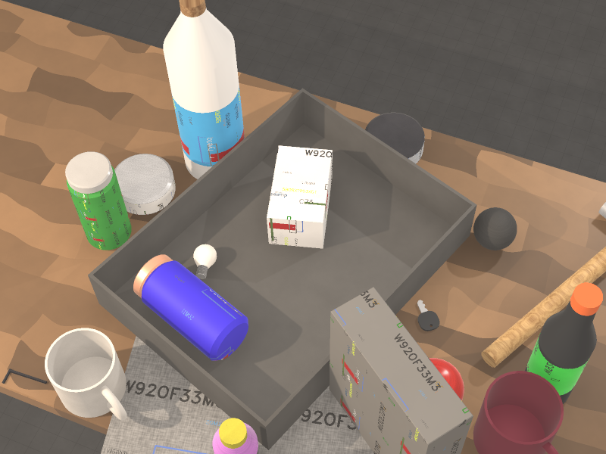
The ball near (495,228) lies at roughly 128 cm from the camera.
The camera sees the hex key near (23,375) at a depth of 123 cm.
The range from the camera to the point at (56,423) is 188 cm.
In this image, the depth of the point at (404,300) is roughly 126 cm.
The bottle near (567,340) sits 107 cm from the camera.
From where the picture was taken, the point at (570,31) is about 241 cm away.
The picture puts the point at (266,318) at a depth of 126 cm.
The point at (570,31) and the bottle near (567,340) are 152 cm apart.
